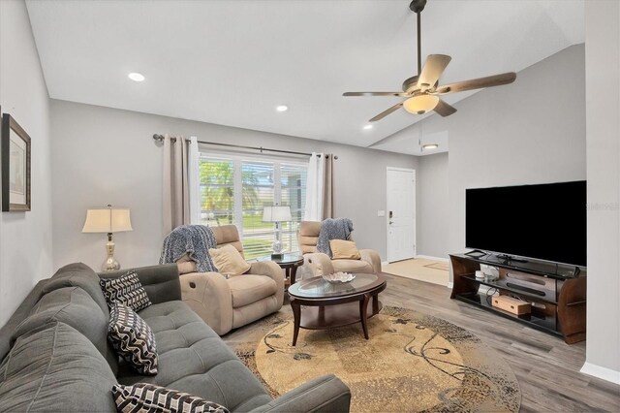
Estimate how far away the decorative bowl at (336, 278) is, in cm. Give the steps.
Edges: (322, 277), (355, 277)
True size ≈ 34.4 cm
Size in the image = 355 − 322 = 33 px
Focal length ≈ 280 px
Depth = focal length × true size / size in the image = 280 × 34.4 / 33 = 291.9 cm
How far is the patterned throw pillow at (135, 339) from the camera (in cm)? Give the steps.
Edges: (113, 303), (156, 374)
True size ≈ 40.9 cm
Size in the image = √((156 − 113)² + (374 − 303)²) = 83 px
Depth = focal length × true size / size in the image = 280 × 40.9 / 83 = 138.0 cm
